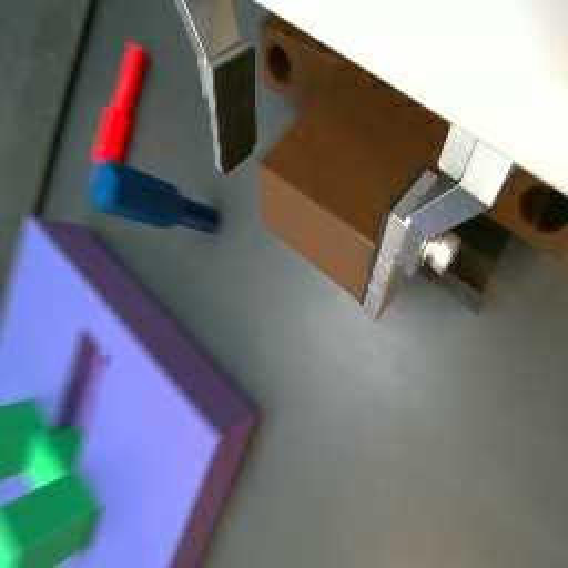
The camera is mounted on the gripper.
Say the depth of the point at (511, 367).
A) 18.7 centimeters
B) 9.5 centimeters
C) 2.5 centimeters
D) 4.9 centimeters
A)
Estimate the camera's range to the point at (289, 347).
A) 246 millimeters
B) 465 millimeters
A)
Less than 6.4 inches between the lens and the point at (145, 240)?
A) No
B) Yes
A)
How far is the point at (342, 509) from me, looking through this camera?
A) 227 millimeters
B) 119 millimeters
A)
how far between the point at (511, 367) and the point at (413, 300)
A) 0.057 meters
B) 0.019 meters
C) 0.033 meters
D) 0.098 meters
A)
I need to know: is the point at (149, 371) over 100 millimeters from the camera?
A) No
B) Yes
B)
